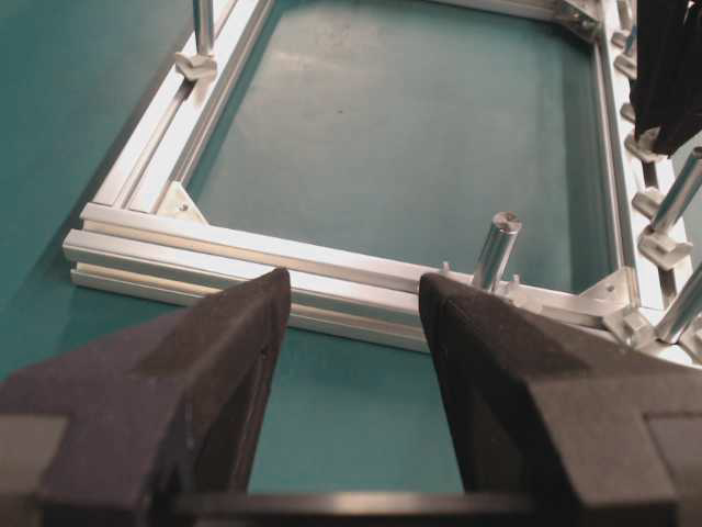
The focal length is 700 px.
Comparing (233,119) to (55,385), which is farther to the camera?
(233,119)

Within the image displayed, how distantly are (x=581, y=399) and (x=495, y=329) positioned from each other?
1.12 inches

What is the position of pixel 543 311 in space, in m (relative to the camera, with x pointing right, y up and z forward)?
(0.098, -0.025, 0.334)

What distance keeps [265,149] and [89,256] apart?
136 millimetres

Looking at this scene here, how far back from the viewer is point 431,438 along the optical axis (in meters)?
0.310

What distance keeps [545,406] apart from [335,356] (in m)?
0.262

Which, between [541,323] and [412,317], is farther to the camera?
[412,317]

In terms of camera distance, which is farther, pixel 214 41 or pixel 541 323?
pixel 214 41

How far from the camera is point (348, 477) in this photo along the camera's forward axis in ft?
0.967

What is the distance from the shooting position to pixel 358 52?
1.648ft

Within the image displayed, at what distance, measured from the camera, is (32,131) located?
0.417 m

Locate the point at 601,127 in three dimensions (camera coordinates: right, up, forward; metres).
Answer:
(0.171, 0.086, 0.454)

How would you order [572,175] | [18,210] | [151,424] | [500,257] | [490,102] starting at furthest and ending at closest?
[490,102] > [572,175] > [18,210] > [500,257] > [151,424]

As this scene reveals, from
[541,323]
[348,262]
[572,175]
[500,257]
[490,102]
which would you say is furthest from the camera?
[490,102]

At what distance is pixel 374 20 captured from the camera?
53.3cm

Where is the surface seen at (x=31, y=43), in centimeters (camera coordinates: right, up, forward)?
(-21.0, 14.8, 47.5)

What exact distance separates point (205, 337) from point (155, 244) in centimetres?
25.5

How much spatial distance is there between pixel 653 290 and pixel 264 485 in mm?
211

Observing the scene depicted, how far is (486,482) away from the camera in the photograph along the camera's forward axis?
0.113m

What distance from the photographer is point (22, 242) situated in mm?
361

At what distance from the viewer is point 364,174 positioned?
419 mm

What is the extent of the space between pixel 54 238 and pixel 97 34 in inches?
7.65

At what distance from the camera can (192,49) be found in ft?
1.411
